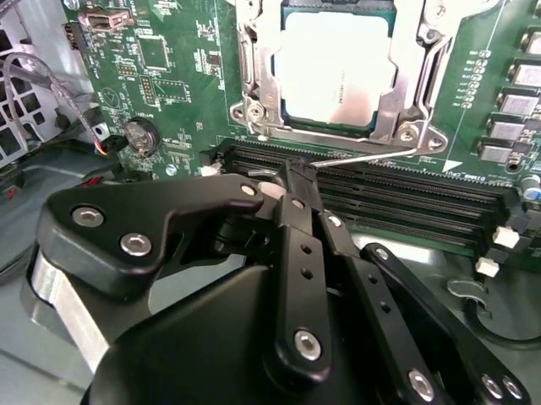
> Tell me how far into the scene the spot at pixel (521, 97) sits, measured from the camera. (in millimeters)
116 mm
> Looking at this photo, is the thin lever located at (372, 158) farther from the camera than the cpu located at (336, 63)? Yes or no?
Yes
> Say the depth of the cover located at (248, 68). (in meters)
0.148 m
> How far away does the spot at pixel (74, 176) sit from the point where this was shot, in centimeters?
24.7 cm
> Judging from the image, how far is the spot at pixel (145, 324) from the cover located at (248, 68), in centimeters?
12.0 cm
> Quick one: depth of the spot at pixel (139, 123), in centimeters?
19.5 cm
